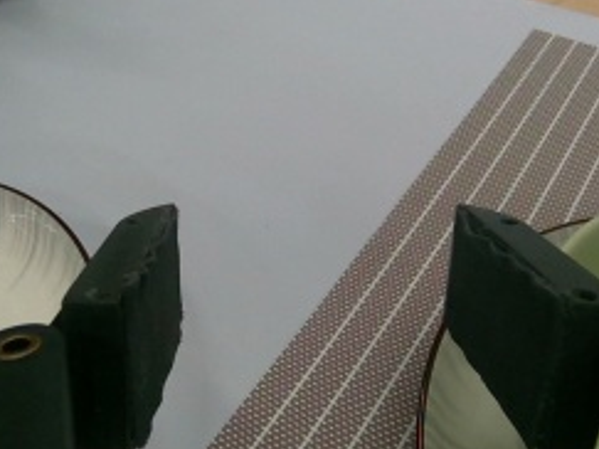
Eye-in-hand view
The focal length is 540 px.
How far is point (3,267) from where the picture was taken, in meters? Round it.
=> 0.20 meters
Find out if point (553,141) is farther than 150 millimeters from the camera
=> yes
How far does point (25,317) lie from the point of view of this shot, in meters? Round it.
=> 0.19 meters
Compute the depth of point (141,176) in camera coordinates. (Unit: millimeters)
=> 253 millimeters
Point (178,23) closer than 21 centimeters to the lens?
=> no
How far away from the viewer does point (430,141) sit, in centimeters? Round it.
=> 27 centimeters
